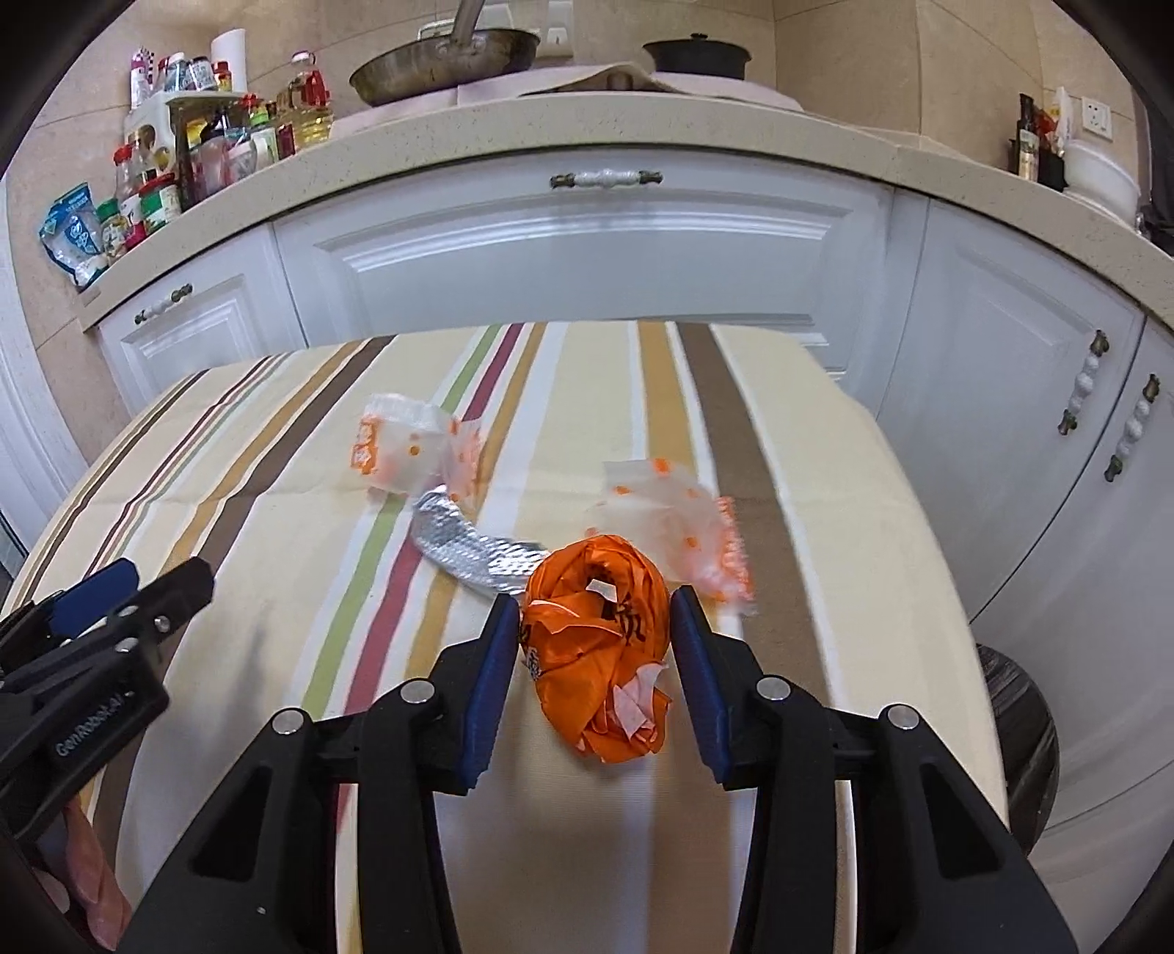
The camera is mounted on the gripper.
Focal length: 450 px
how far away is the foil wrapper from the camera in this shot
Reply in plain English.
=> The camera is 0.163 meters from the foil wrapper.
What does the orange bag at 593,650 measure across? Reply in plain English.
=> About 0.037 meters across.
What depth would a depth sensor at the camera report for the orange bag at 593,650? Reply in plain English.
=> Around 0.104 meters.
